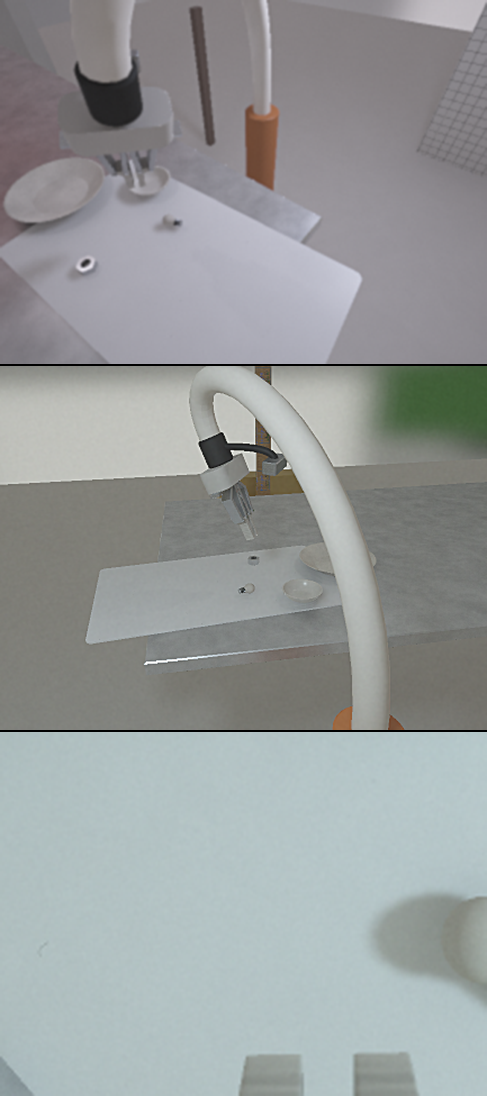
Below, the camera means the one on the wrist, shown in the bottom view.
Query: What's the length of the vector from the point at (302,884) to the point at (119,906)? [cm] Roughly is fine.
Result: About 5 cm.
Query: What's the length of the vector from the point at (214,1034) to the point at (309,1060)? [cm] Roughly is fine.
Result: About 3 cm.
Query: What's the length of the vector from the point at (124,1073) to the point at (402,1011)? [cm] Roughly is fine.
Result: About 8 cm.
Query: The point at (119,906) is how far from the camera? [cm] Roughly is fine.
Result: About 27 cm.
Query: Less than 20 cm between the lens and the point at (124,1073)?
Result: No.
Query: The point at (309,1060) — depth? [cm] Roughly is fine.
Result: About 27 cm.
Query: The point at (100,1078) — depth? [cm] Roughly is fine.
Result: About 28 cm.
